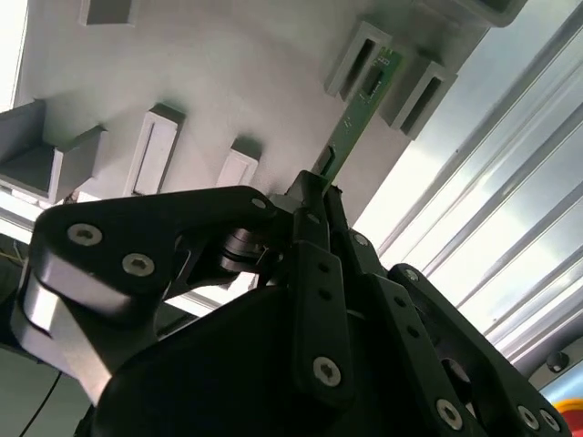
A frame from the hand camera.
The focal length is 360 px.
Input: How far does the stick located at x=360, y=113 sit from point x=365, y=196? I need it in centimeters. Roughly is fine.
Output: 7 centimeters.
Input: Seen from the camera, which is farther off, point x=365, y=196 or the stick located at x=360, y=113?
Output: Point x=365, y=196.
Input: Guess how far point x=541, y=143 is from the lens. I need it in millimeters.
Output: 209 millimeters.
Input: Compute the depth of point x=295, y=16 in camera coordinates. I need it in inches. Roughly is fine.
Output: 7 inches.
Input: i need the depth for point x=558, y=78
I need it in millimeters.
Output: 191 millimeters.
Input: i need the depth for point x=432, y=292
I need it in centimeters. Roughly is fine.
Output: 11 centimeters.
